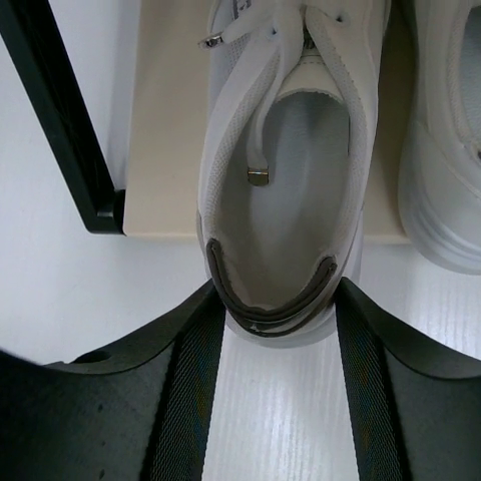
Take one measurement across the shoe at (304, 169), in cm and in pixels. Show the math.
Actual size: about 5.4 cm
Edge pixels: (203, 158), (366, 177)
Size in pixels = sqrt((366 - 203)^2 + (177 - 158)^2) = 164 px
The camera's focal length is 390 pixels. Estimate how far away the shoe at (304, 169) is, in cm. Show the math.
Depth = focal length * actual size / size in pixels = 390 * 5.4 / 164 = 12.8 cm
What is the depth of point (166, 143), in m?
0.21
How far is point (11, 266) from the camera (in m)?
0.24
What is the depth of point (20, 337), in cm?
23.6
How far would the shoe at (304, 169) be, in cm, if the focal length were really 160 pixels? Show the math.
Depth = focal length * actual size / size in pixels = 160 * 5.4 / 164 = 5.3 cm
